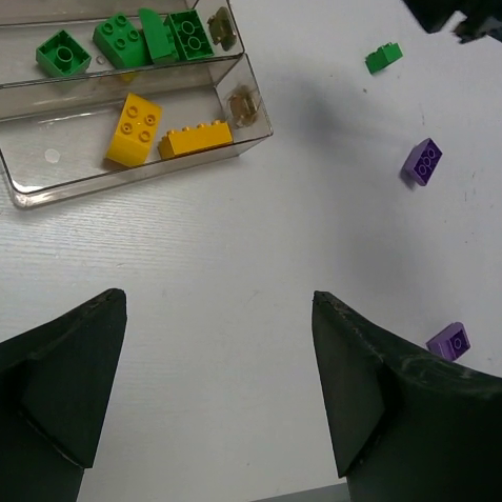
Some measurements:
Would the green lego seen at [61, 55] be on the right or left hand side of a person looking over the camera's shoulder?
Answer: left
Looking at a see-through print of this image from the printed side, is the green lego seen at [61, 55] to the left or right of the yellow lego seen at [140, 115]?
Answer: left
